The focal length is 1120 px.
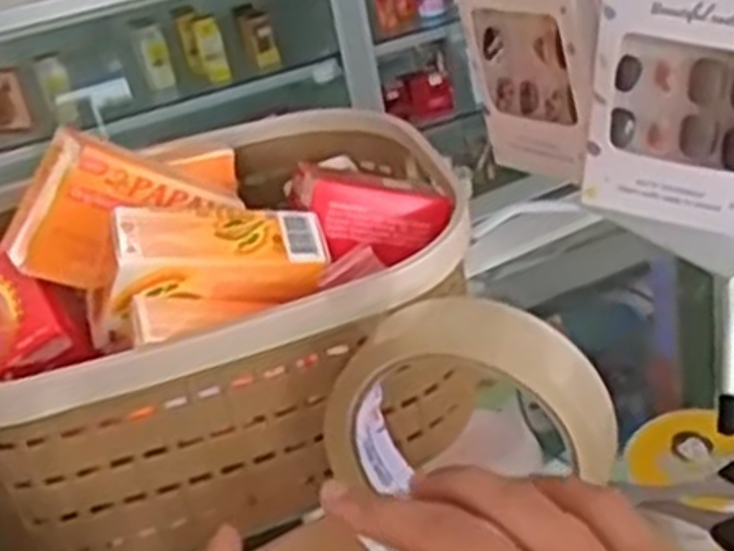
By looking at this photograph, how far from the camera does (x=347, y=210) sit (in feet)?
1.45

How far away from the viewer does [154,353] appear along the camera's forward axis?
1.265ft

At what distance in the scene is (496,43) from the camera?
450 millimetres

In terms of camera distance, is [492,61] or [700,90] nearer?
[700,90]

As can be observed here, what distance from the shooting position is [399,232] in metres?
0.44

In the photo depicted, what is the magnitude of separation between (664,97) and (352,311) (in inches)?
5.28

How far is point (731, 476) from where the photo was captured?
41.2cm

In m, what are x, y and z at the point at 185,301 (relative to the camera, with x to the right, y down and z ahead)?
(-0.062, 0.009, 0.405)

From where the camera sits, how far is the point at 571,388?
36.5 centimetres

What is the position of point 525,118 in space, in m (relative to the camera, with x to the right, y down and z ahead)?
(0.065, -0.064, 0.449)

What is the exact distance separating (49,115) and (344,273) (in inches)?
59.13

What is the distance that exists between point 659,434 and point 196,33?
1357 mm

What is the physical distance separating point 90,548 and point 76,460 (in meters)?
0.04

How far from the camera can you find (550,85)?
433 millimetres

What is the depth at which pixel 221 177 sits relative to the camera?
1.552 feet

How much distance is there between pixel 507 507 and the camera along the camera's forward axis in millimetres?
317

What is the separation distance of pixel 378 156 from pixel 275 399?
0.486 ft

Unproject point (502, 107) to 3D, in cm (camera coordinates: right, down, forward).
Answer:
(5.7, -7.0, 46.1)

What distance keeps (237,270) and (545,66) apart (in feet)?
0.47
